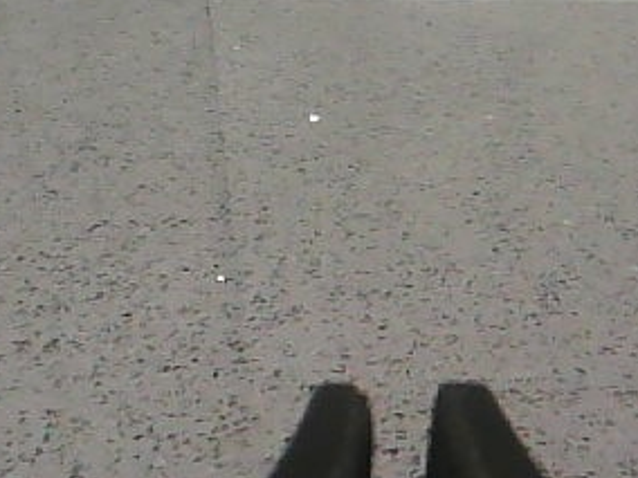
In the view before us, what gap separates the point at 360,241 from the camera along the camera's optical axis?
35.9 centimetres

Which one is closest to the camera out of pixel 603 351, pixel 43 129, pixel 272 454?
pixel 272 454

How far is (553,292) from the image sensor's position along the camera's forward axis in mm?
325

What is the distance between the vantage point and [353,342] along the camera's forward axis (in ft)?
1.003

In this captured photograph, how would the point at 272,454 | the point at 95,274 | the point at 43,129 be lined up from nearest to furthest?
the point at 272,454 → the point at 95,274 → the point at 43,129

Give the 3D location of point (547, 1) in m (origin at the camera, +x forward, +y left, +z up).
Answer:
(0.616, -0.130, 0.136)

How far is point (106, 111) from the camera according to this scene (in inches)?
18.65

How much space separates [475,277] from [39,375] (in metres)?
0.127

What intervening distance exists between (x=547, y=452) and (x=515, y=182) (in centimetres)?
15.2

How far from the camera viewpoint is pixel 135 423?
0.279 meters

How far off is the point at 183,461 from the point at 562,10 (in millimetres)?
408

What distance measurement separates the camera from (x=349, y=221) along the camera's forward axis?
37.2cm

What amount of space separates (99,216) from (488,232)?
5.17 inches

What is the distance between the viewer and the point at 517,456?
9.7 cm

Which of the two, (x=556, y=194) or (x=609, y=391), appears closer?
(x=609, y=391)

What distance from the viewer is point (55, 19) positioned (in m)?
0.601

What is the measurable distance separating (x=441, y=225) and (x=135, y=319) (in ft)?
0.348

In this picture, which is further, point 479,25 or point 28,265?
point 479,25

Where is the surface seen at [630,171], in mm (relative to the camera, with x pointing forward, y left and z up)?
(399, -114, 24)

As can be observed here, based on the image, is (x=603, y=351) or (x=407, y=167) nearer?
(x=603, y=351)

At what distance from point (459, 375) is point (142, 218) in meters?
0.138

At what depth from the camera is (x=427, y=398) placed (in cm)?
28.2

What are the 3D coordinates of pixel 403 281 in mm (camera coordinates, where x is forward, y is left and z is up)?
(334, -25, -13)
